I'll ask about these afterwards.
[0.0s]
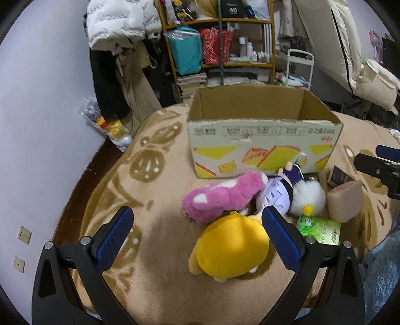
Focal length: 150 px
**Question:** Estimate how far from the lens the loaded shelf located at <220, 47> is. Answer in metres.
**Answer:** 0.713 m

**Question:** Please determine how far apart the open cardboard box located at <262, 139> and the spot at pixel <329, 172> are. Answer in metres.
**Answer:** 0.196 m

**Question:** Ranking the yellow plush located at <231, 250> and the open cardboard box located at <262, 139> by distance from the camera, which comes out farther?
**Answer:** the open cardboard box

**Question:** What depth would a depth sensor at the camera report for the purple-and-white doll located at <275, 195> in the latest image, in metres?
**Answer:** 0.172 m

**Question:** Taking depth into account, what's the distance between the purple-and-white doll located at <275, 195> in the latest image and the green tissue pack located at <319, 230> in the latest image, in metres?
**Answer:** 0.093 m

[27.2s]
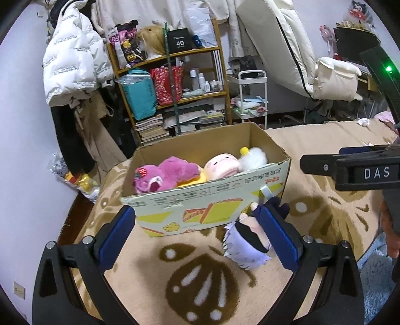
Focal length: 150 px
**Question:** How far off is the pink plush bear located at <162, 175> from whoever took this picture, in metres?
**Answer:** 0.245 m

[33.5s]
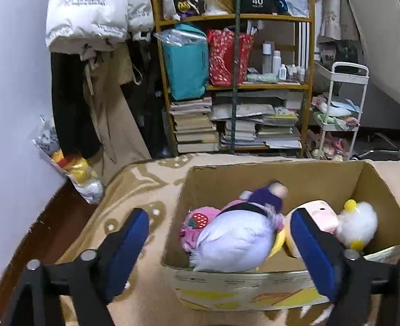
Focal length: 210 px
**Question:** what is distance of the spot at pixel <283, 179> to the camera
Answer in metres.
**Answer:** 0.257 m

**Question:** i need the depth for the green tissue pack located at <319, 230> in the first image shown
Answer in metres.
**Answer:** 0.147 m

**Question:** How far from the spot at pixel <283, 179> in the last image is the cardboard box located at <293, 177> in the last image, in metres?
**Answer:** 0.013 m

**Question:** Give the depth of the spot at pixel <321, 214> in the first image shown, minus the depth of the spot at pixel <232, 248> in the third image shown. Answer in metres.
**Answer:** 0.053 m

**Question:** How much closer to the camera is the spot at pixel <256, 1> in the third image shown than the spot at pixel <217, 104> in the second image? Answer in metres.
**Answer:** 0.392 m

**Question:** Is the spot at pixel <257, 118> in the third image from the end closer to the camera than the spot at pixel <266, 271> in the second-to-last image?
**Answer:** no

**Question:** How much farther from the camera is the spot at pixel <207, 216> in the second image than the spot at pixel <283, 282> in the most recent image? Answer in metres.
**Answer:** 0.081 m

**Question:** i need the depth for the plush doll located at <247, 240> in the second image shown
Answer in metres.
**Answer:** 0.180 m

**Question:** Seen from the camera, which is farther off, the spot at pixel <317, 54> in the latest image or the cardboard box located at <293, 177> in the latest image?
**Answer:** the spot at pixel <317, 54> in the latest image

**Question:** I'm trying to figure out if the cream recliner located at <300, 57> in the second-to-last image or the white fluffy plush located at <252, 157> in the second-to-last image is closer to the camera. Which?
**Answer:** the white fluffy plush

